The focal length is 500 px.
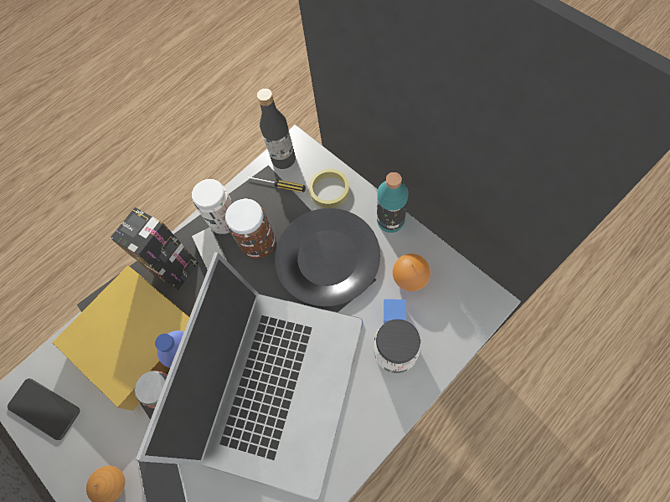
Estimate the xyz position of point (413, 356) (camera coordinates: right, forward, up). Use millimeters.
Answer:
(143, 911, -191)

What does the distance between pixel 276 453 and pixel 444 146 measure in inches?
26.58

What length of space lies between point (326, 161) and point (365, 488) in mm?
1156

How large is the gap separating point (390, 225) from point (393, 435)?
0.429 meters

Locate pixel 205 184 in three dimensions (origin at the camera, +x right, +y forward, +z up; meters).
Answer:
(-0.271, 1.049, 0.140)

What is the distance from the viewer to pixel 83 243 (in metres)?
2.165

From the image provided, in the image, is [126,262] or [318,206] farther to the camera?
[126,262]

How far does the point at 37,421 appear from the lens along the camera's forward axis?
100.6 cm

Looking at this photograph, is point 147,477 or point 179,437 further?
point 147,477

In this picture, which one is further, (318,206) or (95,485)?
(318,206)

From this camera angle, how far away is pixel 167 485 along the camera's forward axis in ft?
3.088

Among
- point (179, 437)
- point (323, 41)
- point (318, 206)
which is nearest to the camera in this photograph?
point (179, 437)

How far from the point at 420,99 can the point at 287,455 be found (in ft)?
2.345

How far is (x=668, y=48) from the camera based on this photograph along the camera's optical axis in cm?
234.5

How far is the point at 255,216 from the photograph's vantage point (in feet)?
3.283

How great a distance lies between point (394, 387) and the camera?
98.9cm

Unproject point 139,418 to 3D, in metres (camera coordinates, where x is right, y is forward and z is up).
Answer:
(-0.392, 1.002, -0.336)

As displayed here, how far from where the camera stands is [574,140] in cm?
72.8

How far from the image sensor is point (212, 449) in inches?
37.67

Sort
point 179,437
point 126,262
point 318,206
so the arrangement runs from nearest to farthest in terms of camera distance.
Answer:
point 179,437
point 318,206
point 126,262

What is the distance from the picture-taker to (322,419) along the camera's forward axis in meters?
0.964

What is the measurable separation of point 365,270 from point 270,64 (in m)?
1.749

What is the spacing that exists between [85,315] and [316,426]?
52.2 centimetres
